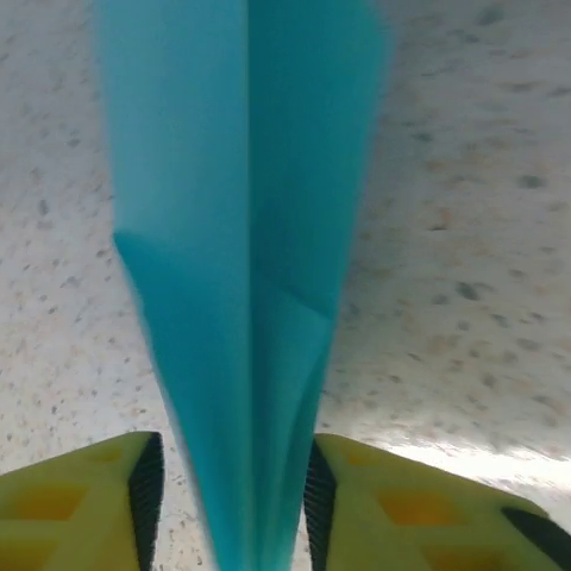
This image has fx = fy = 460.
What is the separation between the fingertips and the paper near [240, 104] in inches? Roughly is fine. Digits only. Answer: 3
